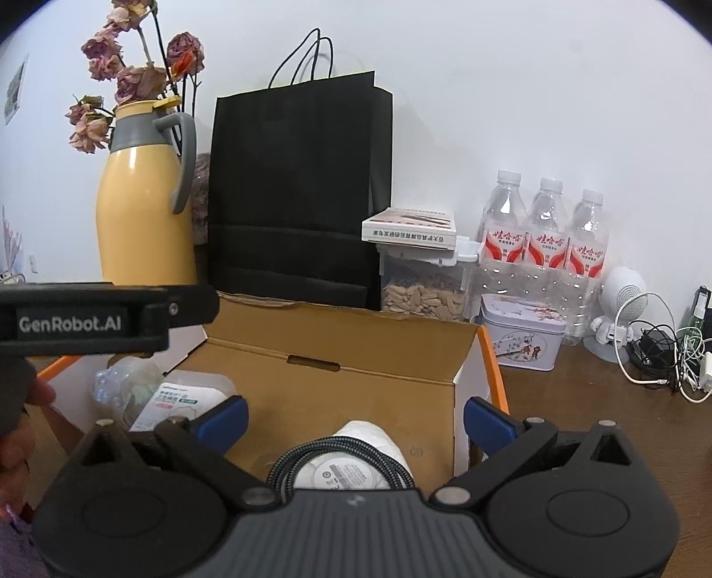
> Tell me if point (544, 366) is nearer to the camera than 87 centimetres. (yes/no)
Yes.
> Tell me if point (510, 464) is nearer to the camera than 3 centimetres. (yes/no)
No.
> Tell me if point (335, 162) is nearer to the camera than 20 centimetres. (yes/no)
No.
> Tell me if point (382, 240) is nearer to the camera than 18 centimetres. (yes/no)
No.
